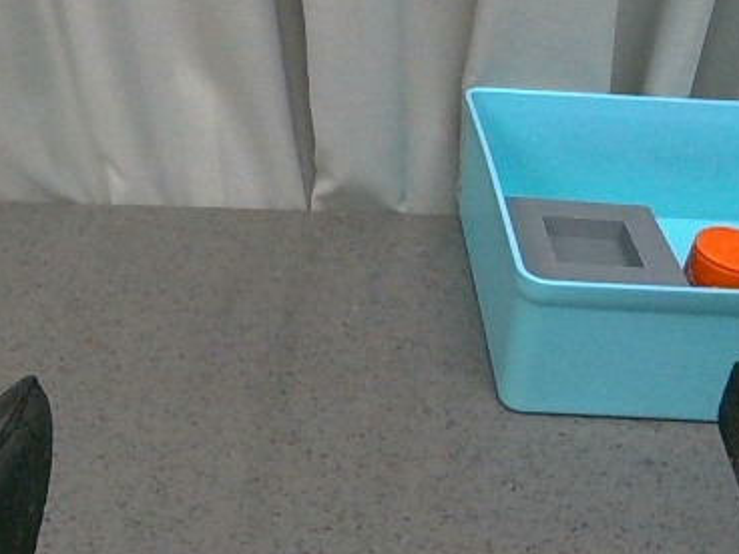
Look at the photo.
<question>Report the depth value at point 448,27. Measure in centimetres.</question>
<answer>approx. 58.2 cm</answer>
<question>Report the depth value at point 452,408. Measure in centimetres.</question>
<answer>approx. 47.9 cm</answer>
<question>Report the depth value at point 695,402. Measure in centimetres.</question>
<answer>approx. 47.2 cm</answer>
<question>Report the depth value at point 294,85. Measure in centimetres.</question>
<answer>approx. 59.2 cm</answer>
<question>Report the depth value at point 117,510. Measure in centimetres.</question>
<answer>approx. 39.9 cm</answer>
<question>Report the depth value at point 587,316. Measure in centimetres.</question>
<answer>approx. 42.3 cm</answer>
